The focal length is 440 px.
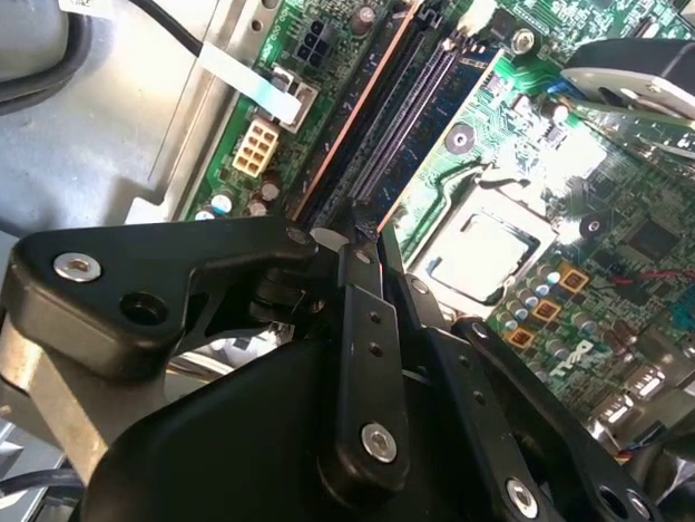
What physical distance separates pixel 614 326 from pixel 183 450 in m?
0.224

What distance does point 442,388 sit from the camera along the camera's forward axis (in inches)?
3.41

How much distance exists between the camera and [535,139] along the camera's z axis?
17.3 cm

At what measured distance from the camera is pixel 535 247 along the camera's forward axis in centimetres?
19.1

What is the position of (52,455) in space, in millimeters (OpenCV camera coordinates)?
(-112, 74, 167)

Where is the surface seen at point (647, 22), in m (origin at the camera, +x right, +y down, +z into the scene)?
(0.107, -0.085, 0.155)

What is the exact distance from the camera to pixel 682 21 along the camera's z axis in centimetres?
15.6

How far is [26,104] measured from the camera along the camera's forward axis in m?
0.165

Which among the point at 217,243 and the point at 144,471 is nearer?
the point at 144,471

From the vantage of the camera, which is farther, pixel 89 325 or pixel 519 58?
pixel 519 58

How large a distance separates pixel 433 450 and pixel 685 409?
171mm

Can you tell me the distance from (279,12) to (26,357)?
5.16 inches

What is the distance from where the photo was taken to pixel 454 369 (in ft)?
0.297

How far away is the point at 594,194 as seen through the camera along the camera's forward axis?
0.186 metres

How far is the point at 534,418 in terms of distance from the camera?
95 millimetres

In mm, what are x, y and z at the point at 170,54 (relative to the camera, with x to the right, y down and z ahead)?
(-67, -79, 167)

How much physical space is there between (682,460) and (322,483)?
0.610 feet

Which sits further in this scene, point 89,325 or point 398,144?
point 398,144

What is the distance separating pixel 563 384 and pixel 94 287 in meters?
0.238

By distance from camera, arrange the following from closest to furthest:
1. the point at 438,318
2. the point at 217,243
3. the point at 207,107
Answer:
the point at 217,243 < the point at 438,318 < the point at 207,107

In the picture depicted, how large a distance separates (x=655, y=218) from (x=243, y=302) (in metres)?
0.185

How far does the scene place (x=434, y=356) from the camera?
0.095m

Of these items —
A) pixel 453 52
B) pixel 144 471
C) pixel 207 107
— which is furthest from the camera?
pixel 207 107
